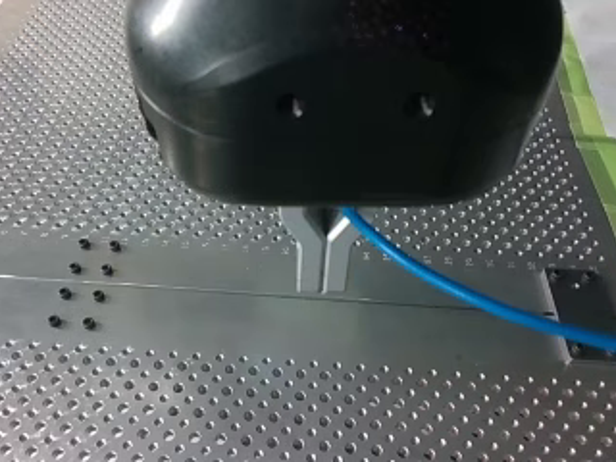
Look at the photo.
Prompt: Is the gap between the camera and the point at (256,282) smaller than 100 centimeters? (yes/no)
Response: Yes

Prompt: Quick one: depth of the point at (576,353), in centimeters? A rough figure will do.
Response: 51 centimeters

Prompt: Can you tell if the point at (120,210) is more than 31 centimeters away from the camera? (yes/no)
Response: Yes

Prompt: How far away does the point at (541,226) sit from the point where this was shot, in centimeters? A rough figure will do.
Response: 62 centimeters

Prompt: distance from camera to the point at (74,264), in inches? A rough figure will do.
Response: 22 inches

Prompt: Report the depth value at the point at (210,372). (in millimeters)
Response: 481 millimeters

